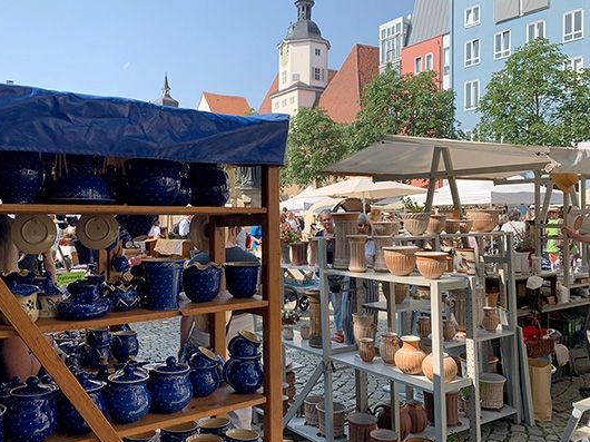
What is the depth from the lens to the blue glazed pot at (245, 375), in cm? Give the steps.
Opposite edges: (223, 374), (263, 374)
Actual size parallel to the image plane ~ 19.8 cm
Apparent size = 263 - 223 = 40 px
Focal length ~ 530 px
Depth = focal length * actual size / apparent size = 530 * 19.8 / 40 = 262.4 cm
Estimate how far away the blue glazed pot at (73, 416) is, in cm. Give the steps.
Opposite edges: (81, 371), (81, 435)
Actual size parallel to the image plane ~ 25.7 cm
Apparent size = 435 - 371 = 64 px
Depth = focal length * actual size / apparent size = 530 * 25.7 / 64 = 212.8 cm
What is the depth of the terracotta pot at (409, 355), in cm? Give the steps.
Opposite edges: (409, 335), (409, 374)
Actual size parallel to the image plane ~ 27.1 cm
Apparent size = 374 - 335 = 39 px
Depth = focal length * actual size / apparent size = 530 * 27.1 / 39 = 368.3 cm
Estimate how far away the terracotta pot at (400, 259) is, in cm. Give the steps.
Opposite edges: (382, 248), (417, 248)
Actual size parallel to the image plane ~ 24.5 cm
Apparent size = 417 - 382 = 35 px
Depth = focal length * actual size / apparent size = 530 * 24.5 / 35 = 371.0 cm
